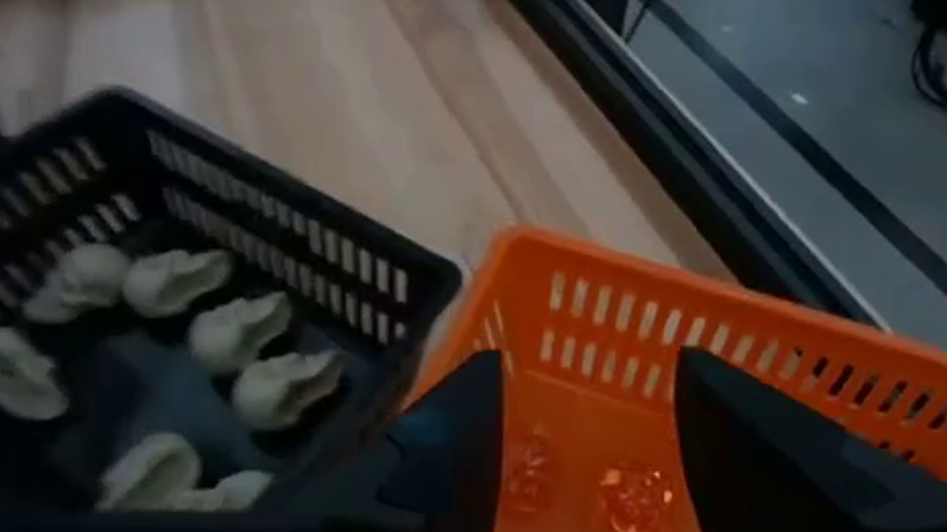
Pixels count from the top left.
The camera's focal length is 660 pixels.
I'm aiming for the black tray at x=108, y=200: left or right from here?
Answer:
The answer is left.
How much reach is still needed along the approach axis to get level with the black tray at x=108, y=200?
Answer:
0.134 metres or so.
